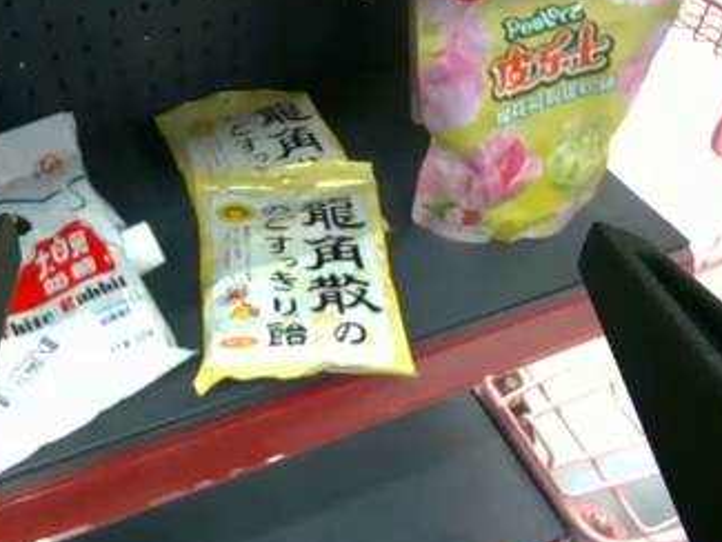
> How far does the camera sit from the surface at (121, 152)?
About 57.5 cm
> How far away from the viewer does the surface at (189, 347) sit?
About 44.6 cm
> What's the camera's distance to the surface at (241, 309)?
About 44.9 cm
> Tell me which of the surface at (247, 345) and the surface at (429, 432) sits nearer to the lens.
The surface at (247, 345)
> The surface at (700, 425) from the surface at (241, 309), distance?
About 36.7 cm
> How far is the surface at (700, 425) from where the picture was taken?
About 10.2 cm
